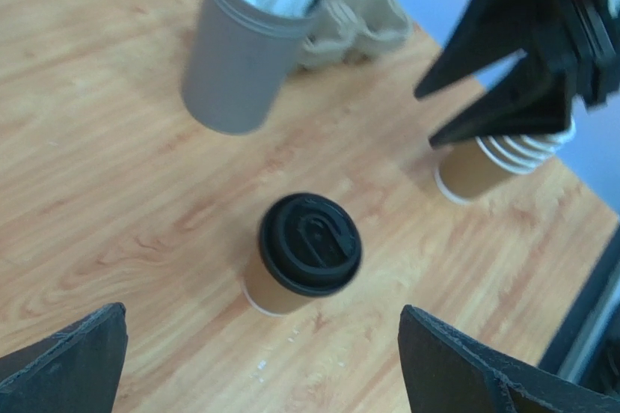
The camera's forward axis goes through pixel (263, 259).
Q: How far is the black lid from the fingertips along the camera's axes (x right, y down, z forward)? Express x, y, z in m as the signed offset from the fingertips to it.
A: (0.035, -0.035, 0.229)
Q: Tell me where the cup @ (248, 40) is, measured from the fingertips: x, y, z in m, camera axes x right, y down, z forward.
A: (-0.013, -0.214, 0.283)
